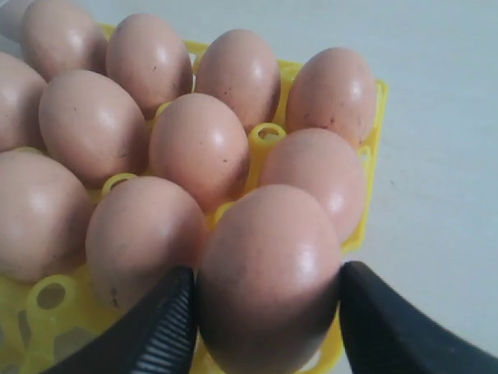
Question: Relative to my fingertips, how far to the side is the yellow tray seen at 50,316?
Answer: 0.070 m to the left.

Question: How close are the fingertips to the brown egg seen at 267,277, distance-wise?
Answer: 0.027 m.

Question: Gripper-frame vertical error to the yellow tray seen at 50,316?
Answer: 0.014 m down.

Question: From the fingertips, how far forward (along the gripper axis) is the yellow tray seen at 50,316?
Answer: 0.009 m.

